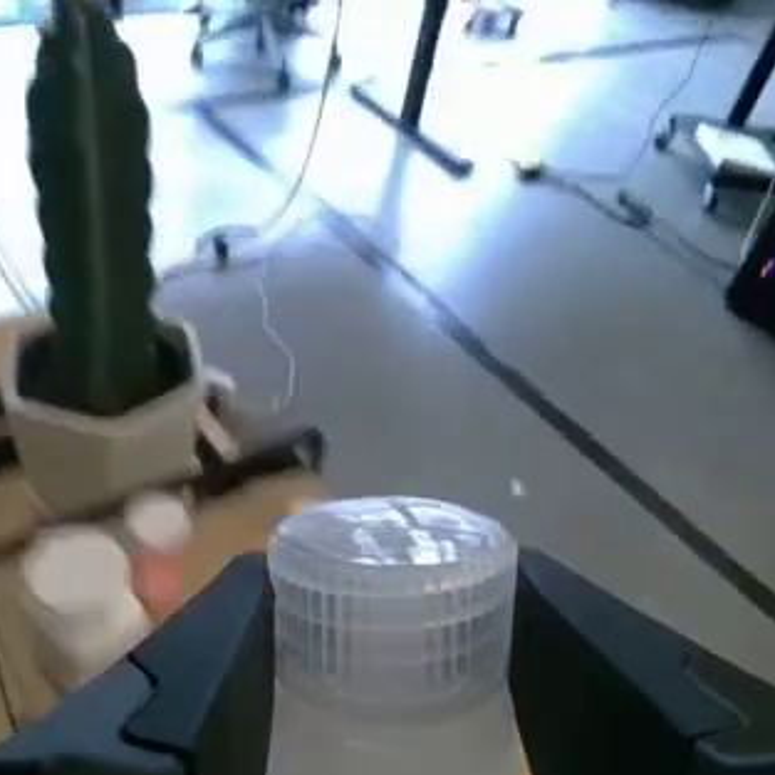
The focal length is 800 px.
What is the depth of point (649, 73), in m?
3.991
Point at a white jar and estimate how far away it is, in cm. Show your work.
Pixel: (80, 602)
Endpoints: (34, 618), (130, 586)
Apparent span = √((130 − 34)² + (618 − 586)²) = 101 px
Actual span ≈ 3.9 cm
Depth = focal length × actual span / apparent span = 800 × 3.9 / 101 = 30.9 cm
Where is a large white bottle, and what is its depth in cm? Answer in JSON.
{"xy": [392, 568], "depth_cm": 9.4}
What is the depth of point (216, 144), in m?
2.970
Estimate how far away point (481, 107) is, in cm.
344.1
